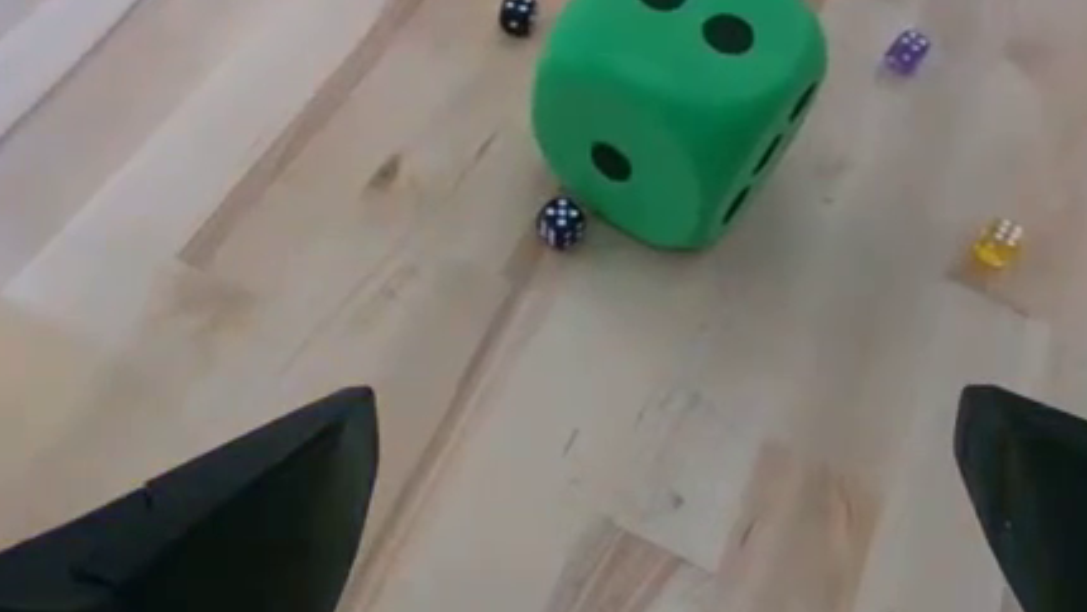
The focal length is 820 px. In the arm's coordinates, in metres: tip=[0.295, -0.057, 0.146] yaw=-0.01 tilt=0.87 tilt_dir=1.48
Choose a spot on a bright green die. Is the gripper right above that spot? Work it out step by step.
Bright green die: at (683, 59)
Spot straight below the gripper: (587, 597)
Offset right in the picture ~ 0.024 m
Offset up in the picture ~ 0.149 m
Picture right, in the arm's axes = (cos(yaw), sin(yaw)) = (cos(-0.01), sin(-0.01)) = (1.000, -0.010)
Picture up, in the arm's axes = (-sin(yaw), cos(yaw)) = (0.010, 1.000)
Move = offset right * picture right + offset up * picture up = 0.024 * (1.000, -0.010) + 0.149 * (0.010, 1.000) = (0.025, 0.149) m
Goal = tip + move = (0.295, -0.057) + (0.025, 0.149) = (0.320, 0.092) m
Length of the move = sqrt(0.025**2 + 0.149**2) = 0.151 m
Lined up (within 0.02 m)? 0.151 >= 0.02, so no
